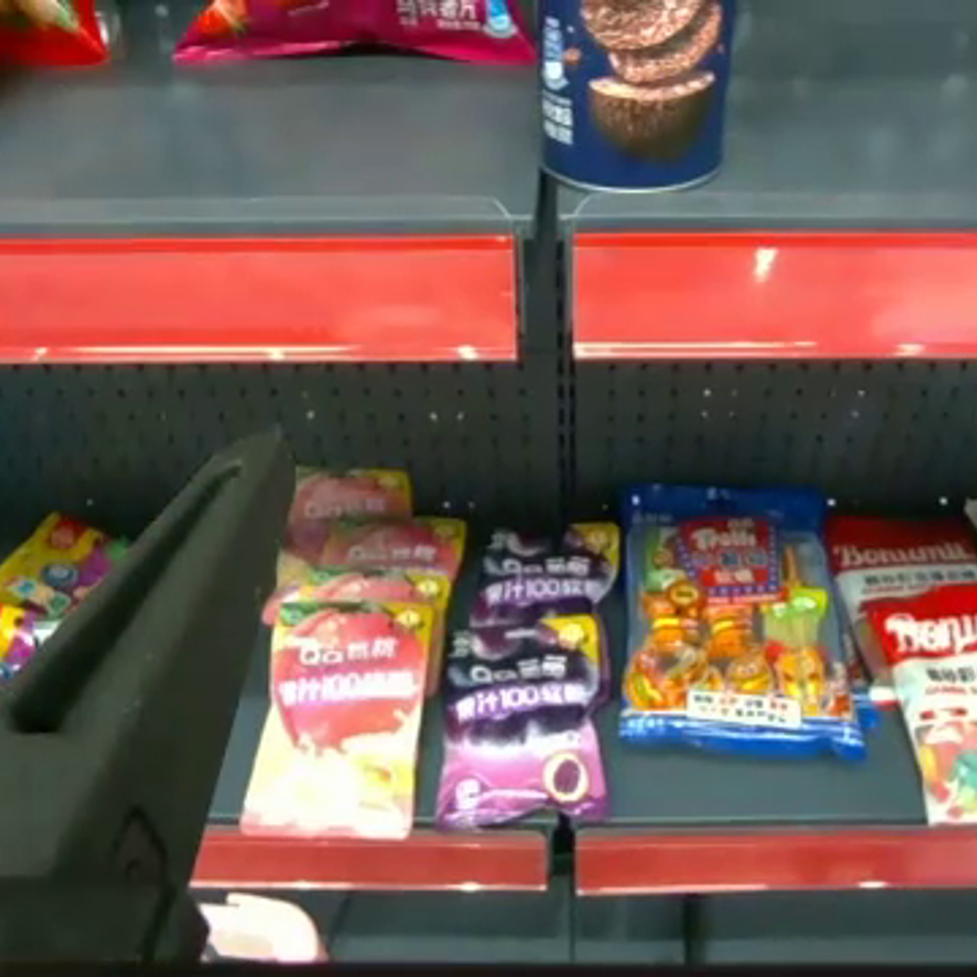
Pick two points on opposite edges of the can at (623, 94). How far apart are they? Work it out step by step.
True size ≈ 6.2 cm
Endpoints: (541, 94), (725, 94)
Size in the image = 725 − 541 = 184 px
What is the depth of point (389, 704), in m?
0.599
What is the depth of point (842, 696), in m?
0.600
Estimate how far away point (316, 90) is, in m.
0.378
